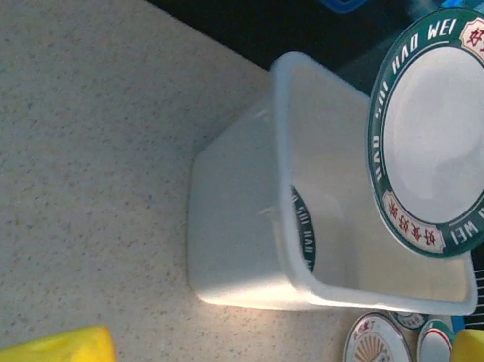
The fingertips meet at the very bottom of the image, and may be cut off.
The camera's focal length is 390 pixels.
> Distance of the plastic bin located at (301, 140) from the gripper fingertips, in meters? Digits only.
0.401
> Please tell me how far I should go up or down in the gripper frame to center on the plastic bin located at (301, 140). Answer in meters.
down by 0.067
